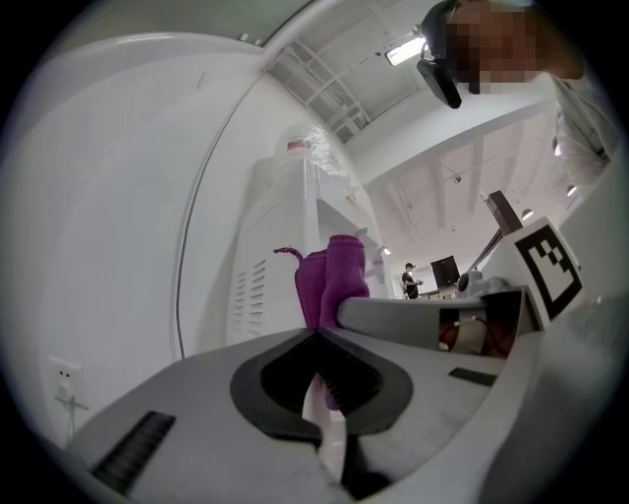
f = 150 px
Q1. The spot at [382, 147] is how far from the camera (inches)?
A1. About 71.2 inches.

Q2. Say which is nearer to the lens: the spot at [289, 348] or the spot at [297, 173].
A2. The spot at [289, 348].

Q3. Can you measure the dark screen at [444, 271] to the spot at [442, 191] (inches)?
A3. About 105.5 inches.

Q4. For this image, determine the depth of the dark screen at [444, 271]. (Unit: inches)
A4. About 78.7 inches.

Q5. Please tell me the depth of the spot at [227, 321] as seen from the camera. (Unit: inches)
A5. About 11.5 inches.

